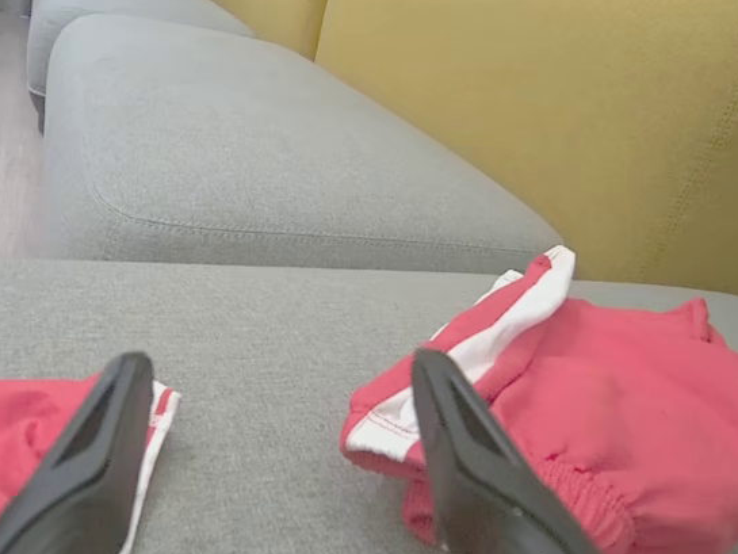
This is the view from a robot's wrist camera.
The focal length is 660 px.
Give me the range from the camera to the point at (328,358). Don't use digits.

thirty-three centimetres

I'm trying to tell which is farther from the camera, the point at (596,369) or the point at (470,271).

the point at (470,271)

Distance of the point at (474,528) from camera < 6 centimetres?

no

i need the depth for the point at (386,442)
Don't use digits.

twenty-two centimetres

Would you say the point at (421,111) is behind the point at (542,289), depth-wise, from the camera's view?

yes

